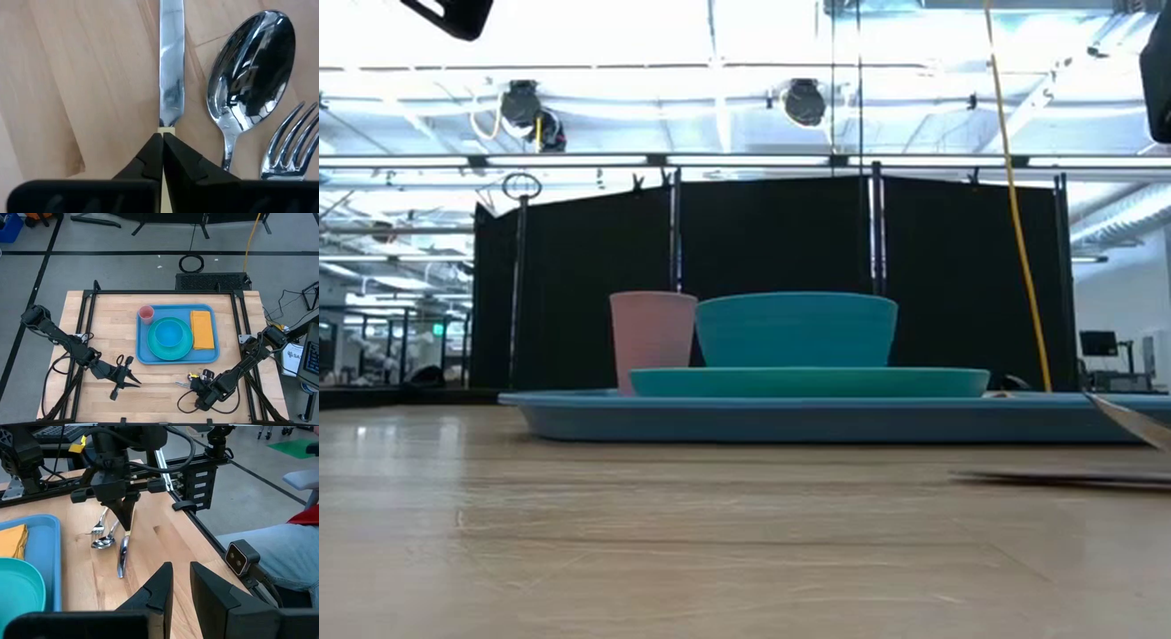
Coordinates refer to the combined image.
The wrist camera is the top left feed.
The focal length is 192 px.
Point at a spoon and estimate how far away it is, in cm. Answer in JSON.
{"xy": [251, 76], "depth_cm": 10.7}
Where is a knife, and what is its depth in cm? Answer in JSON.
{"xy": [170, 70], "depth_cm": 11.7}
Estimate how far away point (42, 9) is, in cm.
12.7
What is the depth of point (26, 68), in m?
0.128
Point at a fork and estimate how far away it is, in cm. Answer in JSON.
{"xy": [284, 168], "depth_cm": 11.2}
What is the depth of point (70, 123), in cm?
12.6
